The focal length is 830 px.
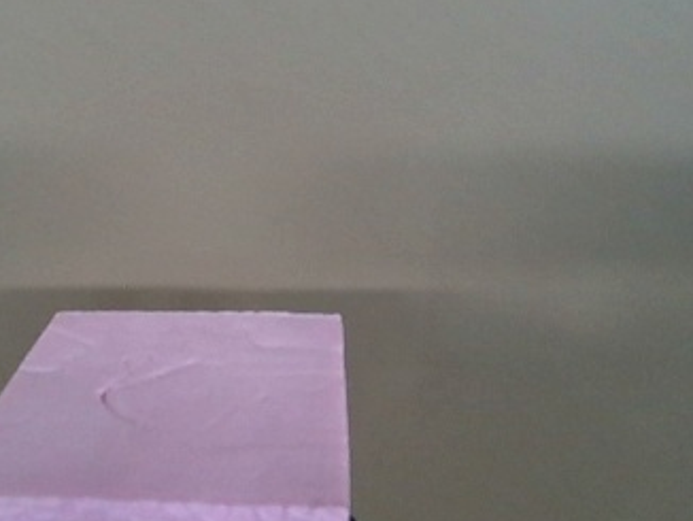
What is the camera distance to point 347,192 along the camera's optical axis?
21.9 cm

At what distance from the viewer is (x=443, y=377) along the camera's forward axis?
24.0cm

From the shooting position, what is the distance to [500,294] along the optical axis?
0.769 ft

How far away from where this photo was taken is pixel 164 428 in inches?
5.15

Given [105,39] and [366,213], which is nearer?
[105,39]

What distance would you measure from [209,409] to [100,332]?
1.45 inches

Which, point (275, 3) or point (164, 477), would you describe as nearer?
point (164, 477)

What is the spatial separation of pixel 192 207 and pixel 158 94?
30 millimetres

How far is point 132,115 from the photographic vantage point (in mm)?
205

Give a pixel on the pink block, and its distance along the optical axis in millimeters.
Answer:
(147, 483), 117 millimeters

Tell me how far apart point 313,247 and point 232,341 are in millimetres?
66

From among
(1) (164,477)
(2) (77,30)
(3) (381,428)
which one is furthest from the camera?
(3) (381,428)

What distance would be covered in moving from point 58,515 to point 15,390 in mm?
33

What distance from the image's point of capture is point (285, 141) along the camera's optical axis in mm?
213

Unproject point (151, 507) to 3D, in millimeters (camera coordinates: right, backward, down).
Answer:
(-28, -114, 35)

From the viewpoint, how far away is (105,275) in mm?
216

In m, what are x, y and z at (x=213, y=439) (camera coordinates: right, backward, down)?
(-0.021, -0.129, 0.028)

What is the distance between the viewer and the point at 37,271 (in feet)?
0.698
